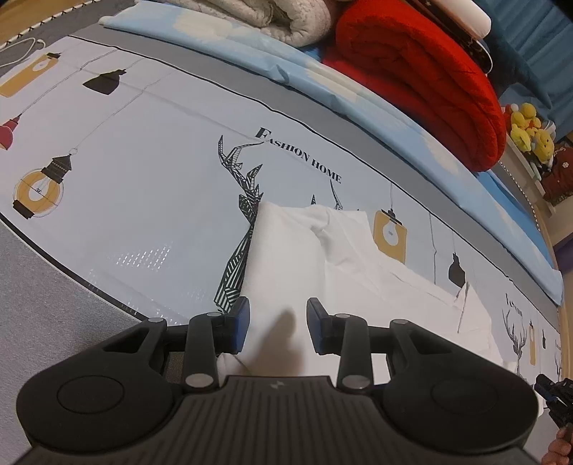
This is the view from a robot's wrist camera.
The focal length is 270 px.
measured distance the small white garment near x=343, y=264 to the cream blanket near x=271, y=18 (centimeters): 54.4
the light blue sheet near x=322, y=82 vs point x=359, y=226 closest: point x=359, y=226
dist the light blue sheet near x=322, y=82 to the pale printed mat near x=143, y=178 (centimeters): 36.0
